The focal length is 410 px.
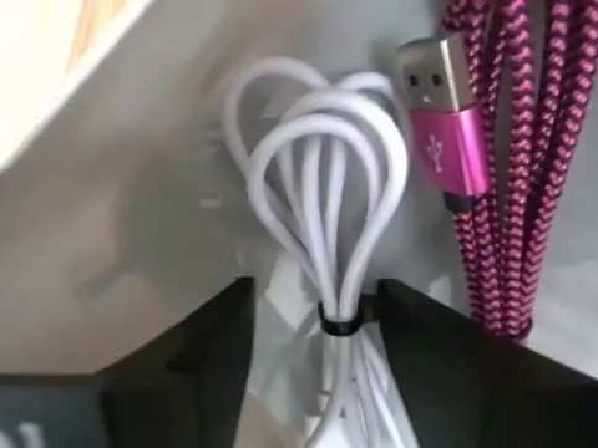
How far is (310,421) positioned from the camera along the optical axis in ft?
0.41

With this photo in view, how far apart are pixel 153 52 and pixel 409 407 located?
99mm

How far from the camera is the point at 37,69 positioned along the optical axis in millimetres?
96

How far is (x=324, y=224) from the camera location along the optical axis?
10.0 centimetres

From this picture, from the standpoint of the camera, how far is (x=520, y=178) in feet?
0.30

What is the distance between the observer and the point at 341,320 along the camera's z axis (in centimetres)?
10.4

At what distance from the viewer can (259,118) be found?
10.0cm

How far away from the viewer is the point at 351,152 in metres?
0.10

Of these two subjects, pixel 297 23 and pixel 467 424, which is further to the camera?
pixel 297 23

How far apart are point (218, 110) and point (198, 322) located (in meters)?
0.05

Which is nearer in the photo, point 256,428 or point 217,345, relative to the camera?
point 217,345

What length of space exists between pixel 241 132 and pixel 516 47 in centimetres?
6.2

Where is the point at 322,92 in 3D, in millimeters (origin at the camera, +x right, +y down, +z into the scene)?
(5, -29, 90)

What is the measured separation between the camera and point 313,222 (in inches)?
3.82

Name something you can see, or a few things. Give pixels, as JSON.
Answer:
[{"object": "maroon-red cable", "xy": [521, 149]}, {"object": "white cable", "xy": [318, 168]}]

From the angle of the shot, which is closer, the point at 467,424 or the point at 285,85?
the point at 467,424

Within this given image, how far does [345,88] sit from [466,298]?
6.0 cm

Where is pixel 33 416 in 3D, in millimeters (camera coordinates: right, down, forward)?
(-23, 17, 34)
